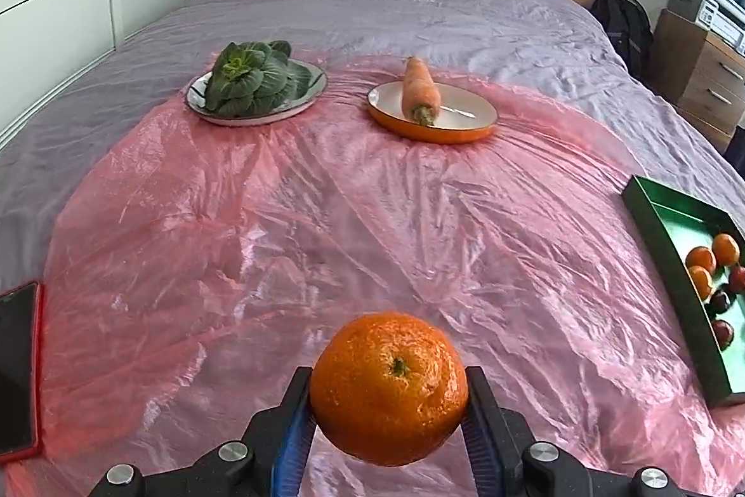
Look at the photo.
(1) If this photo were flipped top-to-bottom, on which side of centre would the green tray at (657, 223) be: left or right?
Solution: right
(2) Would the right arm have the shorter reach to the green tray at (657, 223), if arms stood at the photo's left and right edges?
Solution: yes
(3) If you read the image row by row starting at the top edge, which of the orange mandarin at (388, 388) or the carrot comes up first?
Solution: the carrot
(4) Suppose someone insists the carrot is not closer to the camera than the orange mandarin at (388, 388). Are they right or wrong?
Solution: right
